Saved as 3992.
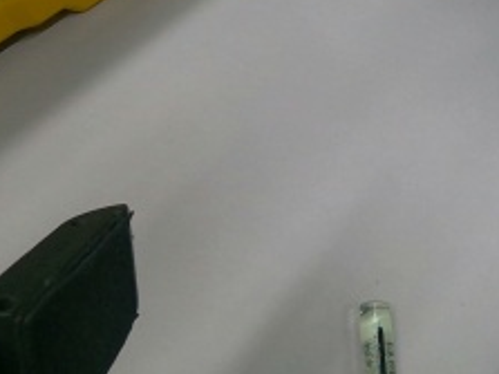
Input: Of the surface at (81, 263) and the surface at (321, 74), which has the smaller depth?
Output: surface at (81, 263)
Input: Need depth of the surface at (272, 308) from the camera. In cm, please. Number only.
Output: 16.2
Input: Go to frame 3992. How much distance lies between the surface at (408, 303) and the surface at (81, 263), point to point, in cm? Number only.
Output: 11.6
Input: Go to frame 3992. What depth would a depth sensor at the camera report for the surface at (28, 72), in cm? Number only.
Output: 23.3
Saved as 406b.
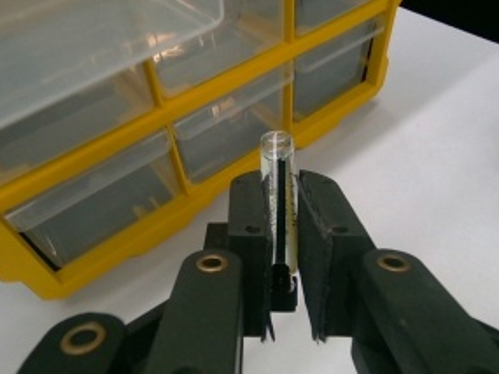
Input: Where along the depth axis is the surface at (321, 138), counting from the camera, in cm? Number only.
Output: 40.1
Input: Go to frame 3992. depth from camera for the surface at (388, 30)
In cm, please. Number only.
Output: 22.6
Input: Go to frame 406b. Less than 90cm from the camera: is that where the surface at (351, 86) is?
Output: yes
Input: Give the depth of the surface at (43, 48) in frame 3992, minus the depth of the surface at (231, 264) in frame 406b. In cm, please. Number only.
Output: 16.8
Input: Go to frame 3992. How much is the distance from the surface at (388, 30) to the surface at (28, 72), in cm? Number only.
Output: 16.9
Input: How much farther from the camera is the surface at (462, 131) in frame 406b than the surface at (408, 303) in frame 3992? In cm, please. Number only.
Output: 23.9
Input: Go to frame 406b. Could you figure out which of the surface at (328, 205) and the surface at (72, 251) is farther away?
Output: surface at (72, 251)
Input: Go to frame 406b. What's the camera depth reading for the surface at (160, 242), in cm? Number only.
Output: 32.4
